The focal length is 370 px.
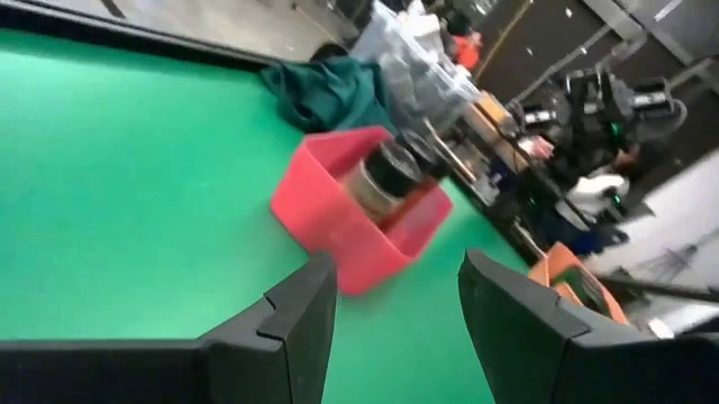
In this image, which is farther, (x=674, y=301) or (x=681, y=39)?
(x=681, y=39)

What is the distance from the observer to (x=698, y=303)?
0.622 m

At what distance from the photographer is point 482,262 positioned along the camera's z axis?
0.093 metres

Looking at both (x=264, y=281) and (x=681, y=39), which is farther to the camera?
(x=681, y=39)

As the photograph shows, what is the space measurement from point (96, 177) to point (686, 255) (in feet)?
18.214

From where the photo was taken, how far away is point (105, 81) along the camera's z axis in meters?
0.279

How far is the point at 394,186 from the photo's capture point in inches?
10.33

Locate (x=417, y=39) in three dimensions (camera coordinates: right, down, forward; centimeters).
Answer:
(8.2, -24.9, 54.4)

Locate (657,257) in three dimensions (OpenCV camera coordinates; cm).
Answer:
(351.4, 62.1, 428.8)

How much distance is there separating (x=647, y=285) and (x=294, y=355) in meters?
0.797

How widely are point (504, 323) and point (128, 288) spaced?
0.193 m

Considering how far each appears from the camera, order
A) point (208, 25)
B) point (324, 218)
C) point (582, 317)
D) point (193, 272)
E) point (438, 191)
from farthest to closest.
point (208, 25) → point (438, 191) → point (324, 218) → point (193, 272) → point (582, 317)

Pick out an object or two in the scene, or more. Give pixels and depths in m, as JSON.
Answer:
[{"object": "pink tray", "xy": [336, 213], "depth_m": 0.275}]

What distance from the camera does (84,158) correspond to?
225 millimetres

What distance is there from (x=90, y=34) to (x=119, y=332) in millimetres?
251

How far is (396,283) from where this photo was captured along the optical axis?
1.183ft

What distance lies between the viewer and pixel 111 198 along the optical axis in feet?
0.718

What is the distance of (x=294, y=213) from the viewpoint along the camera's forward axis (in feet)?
0.967
